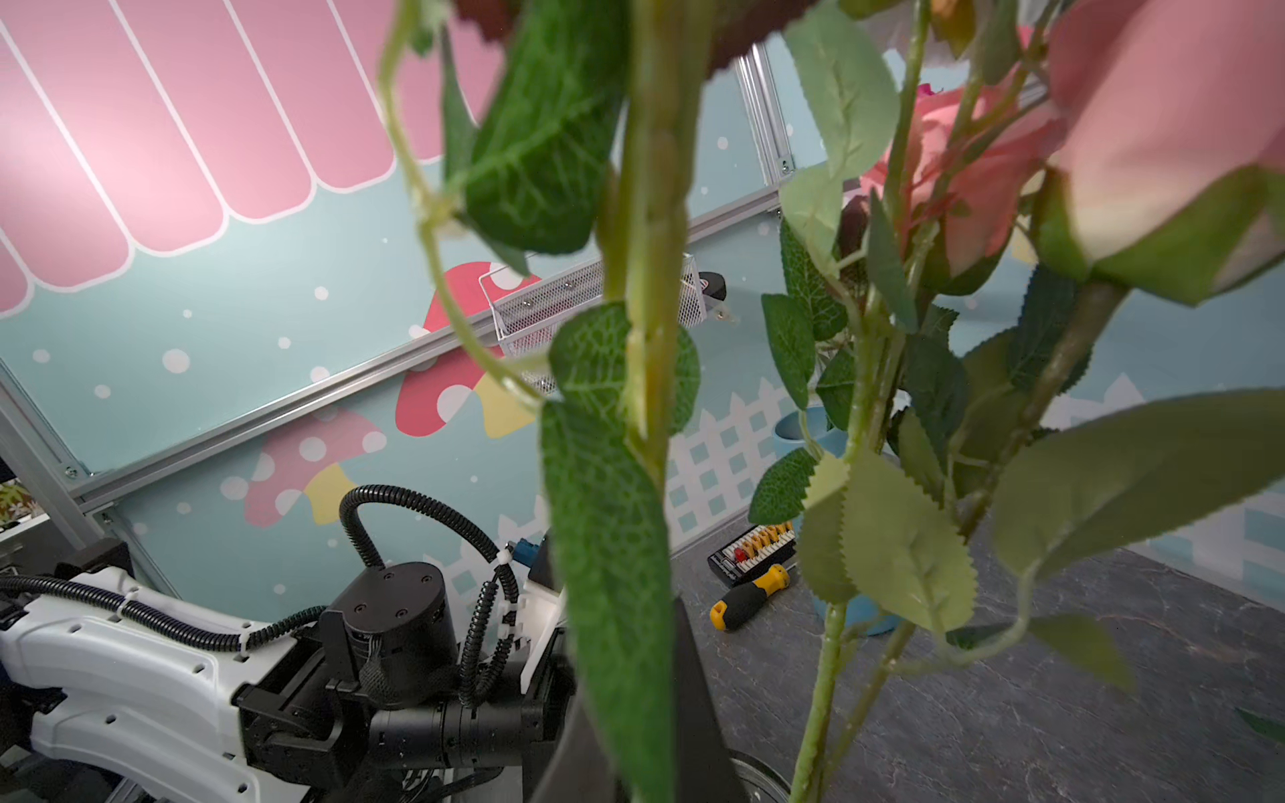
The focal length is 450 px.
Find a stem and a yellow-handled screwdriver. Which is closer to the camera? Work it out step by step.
Stem: pixel (827, 667), depth ≈ 15.2 cm
Yellow-handled screwdriver: pixel (743, 600), depth ≈ 53.1 cm
Depths: 15.2 < 53.1
Closer to the camera: stem
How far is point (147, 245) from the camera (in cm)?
52.5
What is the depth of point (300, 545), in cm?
61.8
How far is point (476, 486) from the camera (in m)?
0.674
